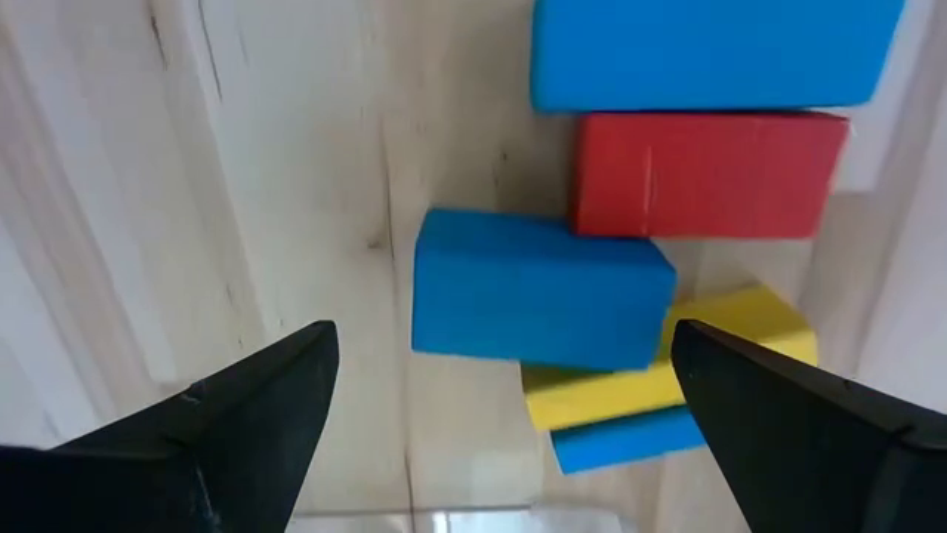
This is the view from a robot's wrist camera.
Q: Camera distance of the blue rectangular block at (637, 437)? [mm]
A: 131
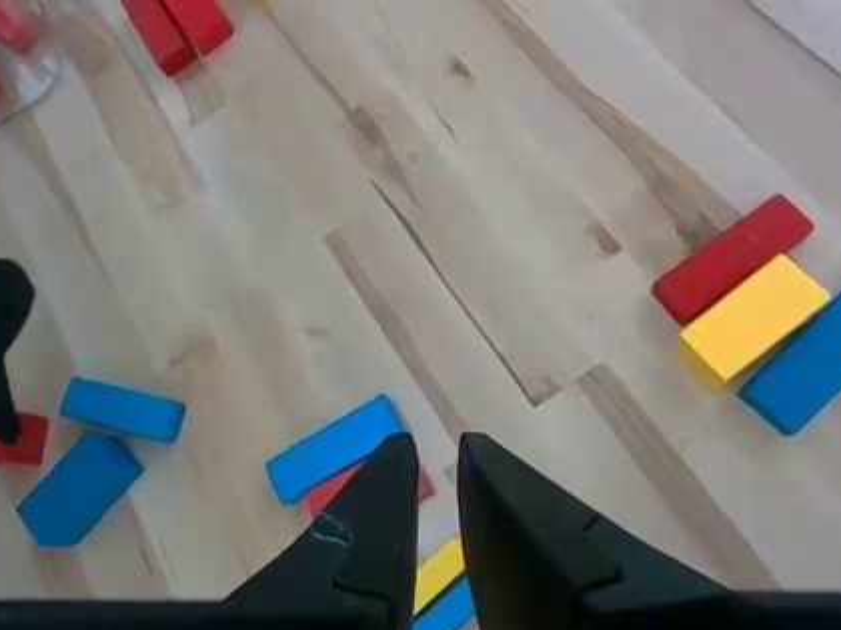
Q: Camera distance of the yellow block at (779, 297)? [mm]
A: 291
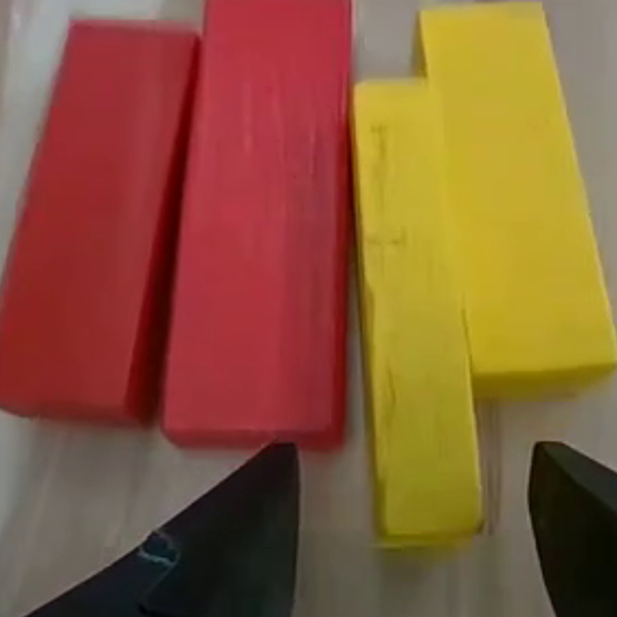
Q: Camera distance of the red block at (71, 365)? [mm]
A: 115
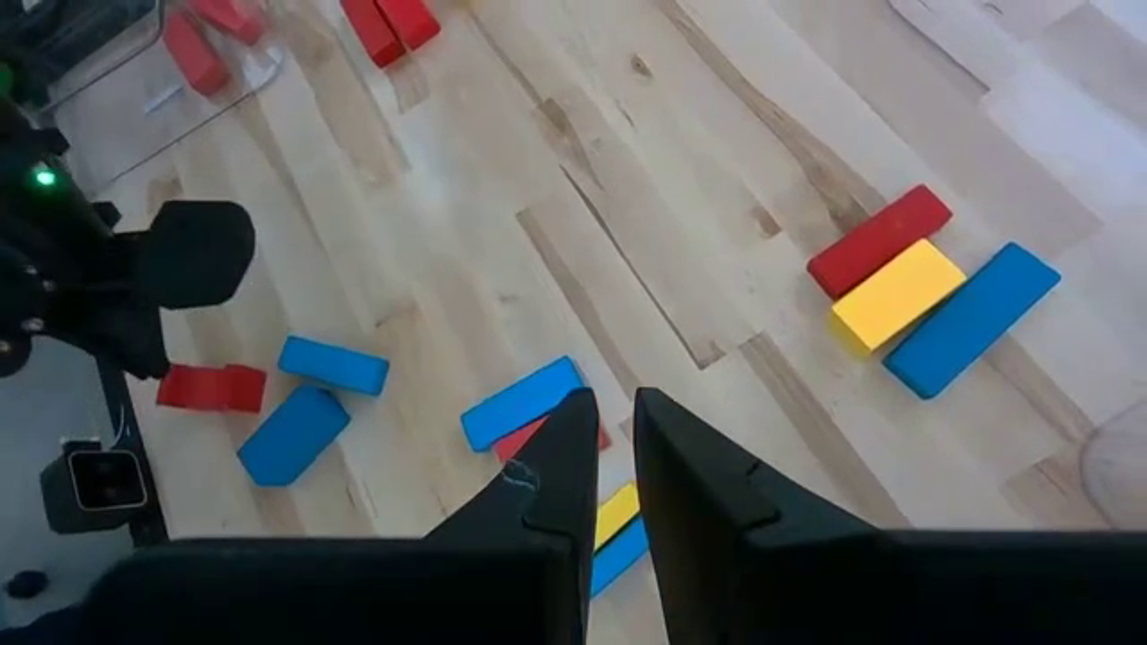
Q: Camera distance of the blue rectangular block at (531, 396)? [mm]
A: 343
